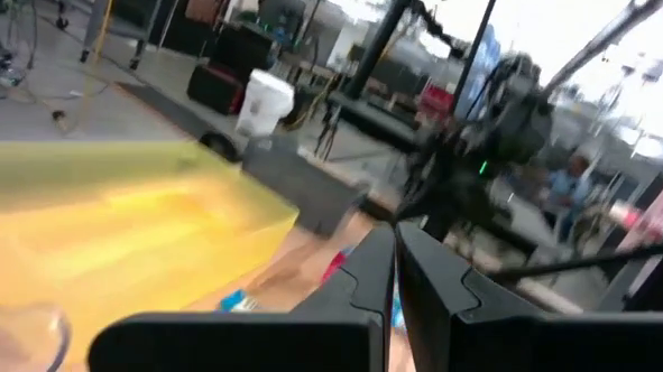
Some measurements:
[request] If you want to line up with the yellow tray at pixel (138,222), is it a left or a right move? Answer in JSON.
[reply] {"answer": "left"}
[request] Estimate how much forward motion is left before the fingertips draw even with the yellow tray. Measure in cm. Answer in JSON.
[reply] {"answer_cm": 24.7}
